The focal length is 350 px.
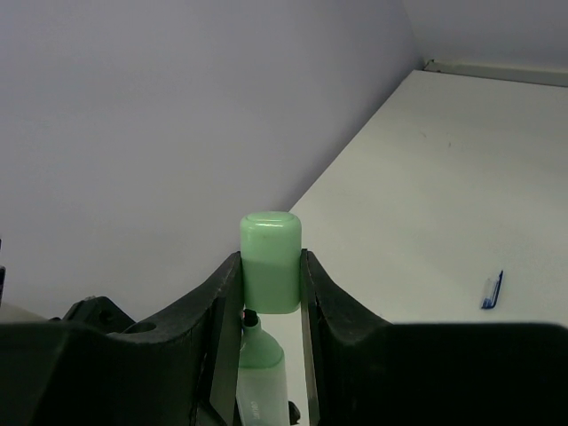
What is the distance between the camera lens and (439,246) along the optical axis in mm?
452

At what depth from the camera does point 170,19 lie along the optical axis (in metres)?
0.467

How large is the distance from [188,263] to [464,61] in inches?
24.31

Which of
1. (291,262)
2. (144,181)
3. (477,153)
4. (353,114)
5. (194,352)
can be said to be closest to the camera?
(194,352)

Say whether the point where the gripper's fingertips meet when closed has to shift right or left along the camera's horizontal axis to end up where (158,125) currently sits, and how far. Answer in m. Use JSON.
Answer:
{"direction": "left", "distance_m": 0.182}

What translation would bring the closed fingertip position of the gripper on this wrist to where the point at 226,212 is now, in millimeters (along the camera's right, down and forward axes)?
(-100, -25, 477)

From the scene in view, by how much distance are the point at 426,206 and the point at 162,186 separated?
1.307ft

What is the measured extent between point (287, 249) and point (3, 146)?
0.470 metres

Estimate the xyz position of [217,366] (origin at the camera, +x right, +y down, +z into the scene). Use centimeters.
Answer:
(-1.6, 3.6, 8.3)

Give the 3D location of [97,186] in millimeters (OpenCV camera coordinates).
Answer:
(-273, -42, 504)

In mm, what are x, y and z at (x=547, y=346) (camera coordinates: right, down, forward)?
(24, 12, 32)

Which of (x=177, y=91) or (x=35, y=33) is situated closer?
(x=35, y=33)

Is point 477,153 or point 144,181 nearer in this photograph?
point 477,153

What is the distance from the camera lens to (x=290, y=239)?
0.131 metres

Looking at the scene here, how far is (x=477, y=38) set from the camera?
574 mm

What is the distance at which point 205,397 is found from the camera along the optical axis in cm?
7.3

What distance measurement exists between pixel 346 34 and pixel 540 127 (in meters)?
0.336

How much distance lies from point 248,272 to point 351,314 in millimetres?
56

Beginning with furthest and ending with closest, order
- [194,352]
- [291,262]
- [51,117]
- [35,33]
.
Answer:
[51,117] → [35,33] → [291,262] → [194,352]

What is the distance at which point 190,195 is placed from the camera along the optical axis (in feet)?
1.903

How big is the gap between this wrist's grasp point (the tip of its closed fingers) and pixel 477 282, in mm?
344

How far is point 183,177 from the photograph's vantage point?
56.2 centimetres

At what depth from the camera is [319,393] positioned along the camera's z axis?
6.4cm

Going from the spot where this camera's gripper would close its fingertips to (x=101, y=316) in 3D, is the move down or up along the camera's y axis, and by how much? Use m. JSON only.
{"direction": "down", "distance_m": 0.032}

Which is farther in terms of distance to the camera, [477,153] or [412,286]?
[477,153]

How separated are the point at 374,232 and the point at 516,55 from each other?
0.363 meters

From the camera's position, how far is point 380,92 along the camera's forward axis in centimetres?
68.8
